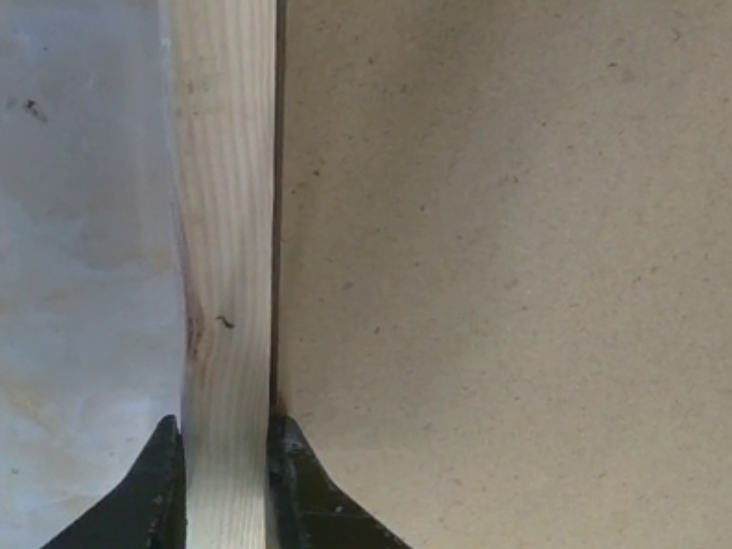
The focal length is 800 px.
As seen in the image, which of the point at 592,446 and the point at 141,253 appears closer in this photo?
the point at 141,253

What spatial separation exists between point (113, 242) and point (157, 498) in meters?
0.055

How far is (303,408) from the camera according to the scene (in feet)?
0.500

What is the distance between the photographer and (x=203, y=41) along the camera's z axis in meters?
0.122

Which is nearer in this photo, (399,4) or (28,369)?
(399,4)

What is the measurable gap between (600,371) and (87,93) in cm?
10.2

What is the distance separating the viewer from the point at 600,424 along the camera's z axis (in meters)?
0.158

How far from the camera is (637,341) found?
5.92 inches

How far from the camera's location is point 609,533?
0.561 ft

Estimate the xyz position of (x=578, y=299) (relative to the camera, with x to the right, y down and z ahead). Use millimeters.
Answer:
(36, 5, 146)

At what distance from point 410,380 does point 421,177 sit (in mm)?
39

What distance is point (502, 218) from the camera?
0.453 feet

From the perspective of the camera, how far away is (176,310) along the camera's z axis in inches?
5.68

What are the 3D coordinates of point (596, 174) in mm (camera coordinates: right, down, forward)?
(36, -16, 136)

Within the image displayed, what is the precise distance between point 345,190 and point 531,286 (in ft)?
0.120

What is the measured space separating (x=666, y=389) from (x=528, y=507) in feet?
0.117

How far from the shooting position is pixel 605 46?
12.8 centimetres

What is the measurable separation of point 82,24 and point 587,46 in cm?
7.6

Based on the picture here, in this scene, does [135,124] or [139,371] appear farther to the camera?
[139,371]

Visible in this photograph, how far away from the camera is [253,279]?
13.9 centimetres

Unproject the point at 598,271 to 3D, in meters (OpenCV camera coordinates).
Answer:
(0.038, 0.000, 0.143)
